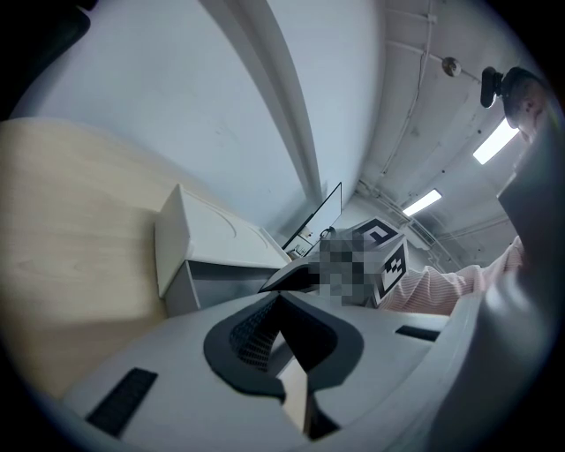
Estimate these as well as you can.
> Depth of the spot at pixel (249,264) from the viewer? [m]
~0.18 m
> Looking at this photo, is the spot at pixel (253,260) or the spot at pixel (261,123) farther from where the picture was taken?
The spot at pixel (261,123)
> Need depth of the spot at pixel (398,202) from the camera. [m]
~2.84 m
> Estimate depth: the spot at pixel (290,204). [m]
~1.68 m
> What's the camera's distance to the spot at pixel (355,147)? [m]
~1.61 m
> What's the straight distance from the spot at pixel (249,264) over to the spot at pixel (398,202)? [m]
~4.17 m
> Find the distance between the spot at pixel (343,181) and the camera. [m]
~2.16 m
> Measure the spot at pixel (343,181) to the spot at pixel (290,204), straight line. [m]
~1.20 m
